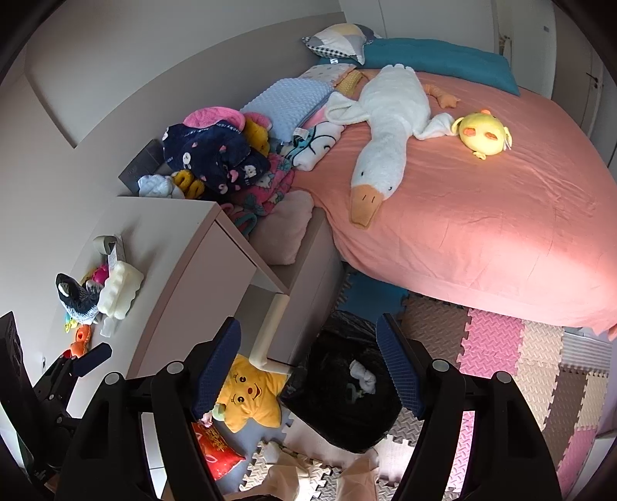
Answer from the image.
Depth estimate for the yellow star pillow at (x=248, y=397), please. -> approximately 75.9 cm
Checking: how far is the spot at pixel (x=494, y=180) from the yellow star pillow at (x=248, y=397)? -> approximately 112.5 cm
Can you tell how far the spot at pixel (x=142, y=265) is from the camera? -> approximately 30.1 cm
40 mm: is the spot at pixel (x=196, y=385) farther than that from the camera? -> yes
